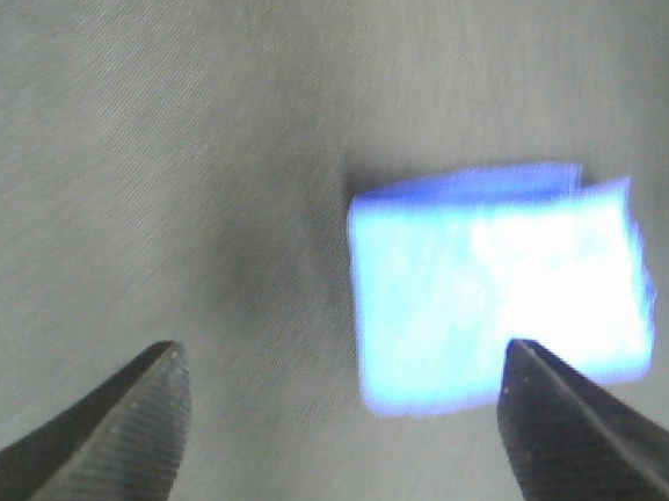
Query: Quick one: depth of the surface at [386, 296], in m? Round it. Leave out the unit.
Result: 0.33
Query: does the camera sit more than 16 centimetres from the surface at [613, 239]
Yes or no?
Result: Yes
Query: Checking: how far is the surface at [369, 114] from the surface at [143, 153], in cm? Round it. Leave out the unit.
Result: 14
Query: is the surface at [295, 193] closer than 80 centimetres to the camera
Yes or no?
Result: Yes
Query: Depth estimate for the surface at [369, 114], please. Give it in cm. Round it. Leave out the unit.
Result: 37
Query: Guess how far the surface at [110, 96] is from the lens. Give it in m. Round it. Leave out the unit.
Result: 0.34
